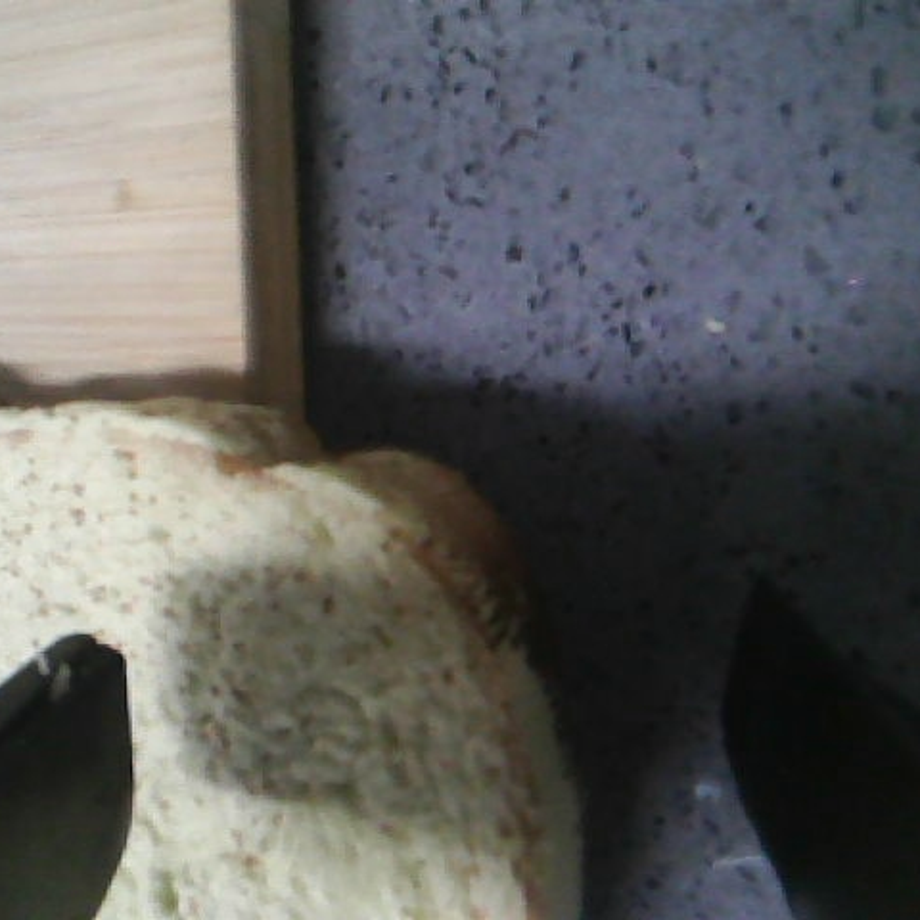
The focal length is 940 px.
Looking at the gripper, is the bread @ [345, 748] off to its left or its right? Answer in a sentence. From the hand's current position, the bread @ [345, 748] is to the left.
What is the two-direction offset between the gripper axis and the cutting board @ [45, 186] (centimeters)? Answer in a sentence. Aligning the claw with the cutting board @ [45, 186] in gripper coordinates takes 6.4cm to the left and 5.4cm up.
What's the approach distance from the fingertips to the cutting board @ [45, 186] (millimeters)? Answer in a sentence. The forward distance from the fingertips along the tool axis to the cutting board @ [45, 186] is 66mm.
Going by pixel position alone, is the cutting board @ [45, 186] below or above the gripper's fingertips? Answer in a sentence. The cutting board @ [45, 186] appears above the gripper's fingertips in the picture.
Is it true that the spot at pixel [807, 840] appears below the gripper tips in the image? Yes.
